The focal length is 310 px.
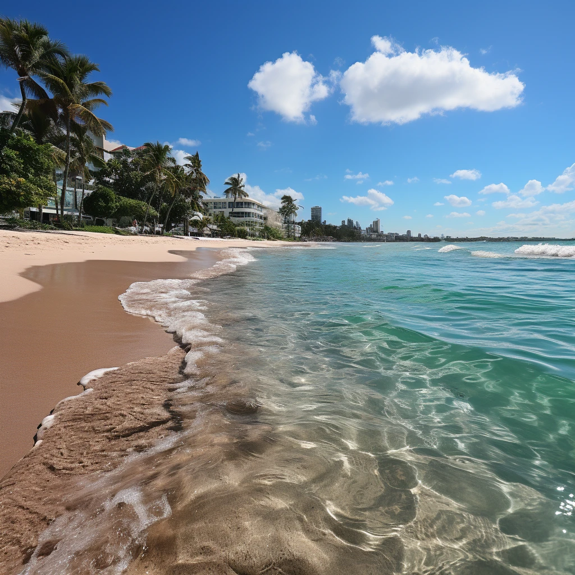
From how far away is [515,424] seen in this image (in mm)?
2721

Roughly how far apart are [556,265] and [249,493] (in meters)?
22.0

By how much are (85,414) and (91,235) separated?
24000 millimetres

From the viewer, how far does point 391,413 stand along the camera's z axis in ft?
9.36

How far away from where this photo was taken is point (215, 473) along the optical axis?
1.94 metres

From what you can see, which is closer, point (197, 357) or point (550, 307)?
point (197, 357)

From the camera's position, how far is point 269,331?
17.0 feet

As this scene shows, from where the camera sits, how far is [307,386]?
3.32 meters

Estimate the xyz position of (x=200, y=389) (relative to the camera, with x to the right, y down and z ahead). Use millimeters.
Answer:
(-875, 1027, 3064)

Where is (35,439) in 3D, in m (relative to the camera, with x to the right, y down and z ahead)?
(-1.82, 1.10, 2.21)

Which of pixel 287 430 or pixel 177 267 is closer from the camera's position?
pixel 287 430

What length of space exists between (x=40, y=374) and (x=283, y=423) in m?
2.52

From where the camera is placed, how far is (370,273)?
586 inches

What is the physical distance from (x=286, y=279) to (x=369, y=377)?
8506 millimetres

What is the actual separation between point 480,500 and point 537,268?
60.1 feet

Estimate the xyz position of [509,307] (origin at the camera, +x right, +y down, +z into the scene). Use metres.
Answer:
(5.13, 0.46, 7.09)

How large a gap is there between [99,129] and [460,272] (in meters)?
28.7

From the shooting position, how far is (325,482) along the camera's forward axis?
197cm

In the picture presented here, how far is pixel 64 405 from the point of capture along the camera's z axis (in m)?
2.61

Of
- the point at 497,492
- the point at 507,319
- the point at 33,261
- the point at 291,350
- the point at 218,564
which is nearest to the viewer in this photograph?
the point at 218,564

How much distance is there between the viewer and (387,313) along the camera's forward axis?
6566 millimetres

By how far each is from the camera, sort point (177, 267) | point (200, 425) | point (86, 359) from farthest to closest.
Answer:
point (177, 267), point (86, 359), point (200, 425)
